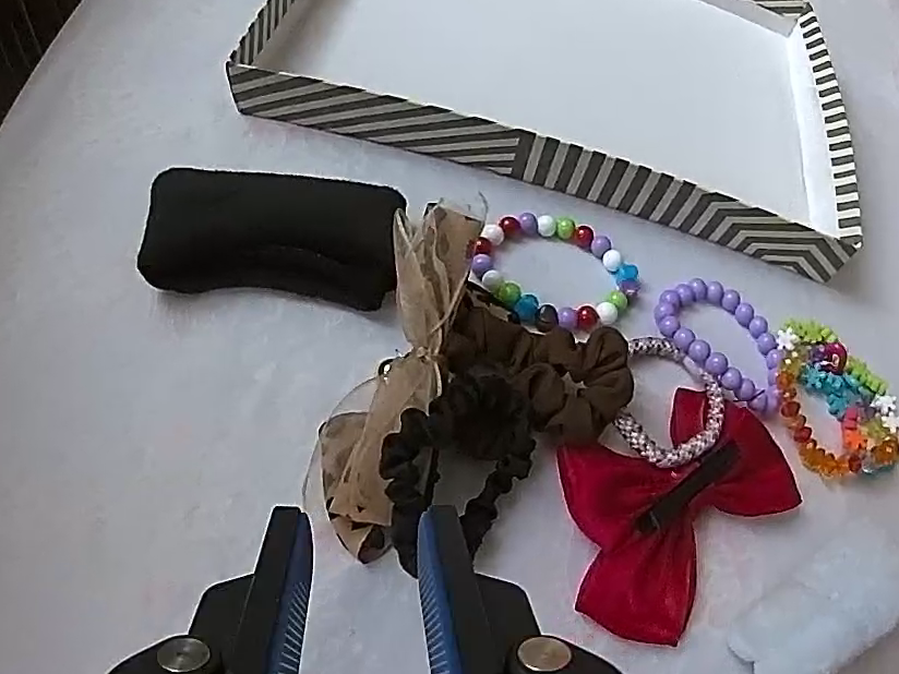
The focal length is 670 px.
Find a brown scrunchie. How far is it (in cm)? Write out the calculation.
Pixel: (575, 387)
Endpoints: (447, 341), (631, 398)
Size in the image = sqrt((631 - 447)^2 + (398 - 341)^2) = 193 px
Real size: about 7.2 cm
Depth = focal length * real size / size in the image = 670 * 7.2 / 193 = 25.0 cm
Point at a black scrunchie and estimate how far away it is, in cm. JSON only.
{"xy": [478, 412], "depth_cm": 22.4}
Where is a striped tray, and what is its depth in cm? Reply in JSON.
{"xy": [624, 185], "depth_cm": 29.0}
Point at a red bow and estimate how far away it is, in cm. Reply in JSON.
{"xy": [636, 589], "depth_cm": 21.2}
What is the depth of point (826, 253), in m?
0.275
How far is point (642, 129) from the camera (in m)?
0.333
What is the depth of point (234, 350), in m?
0.268
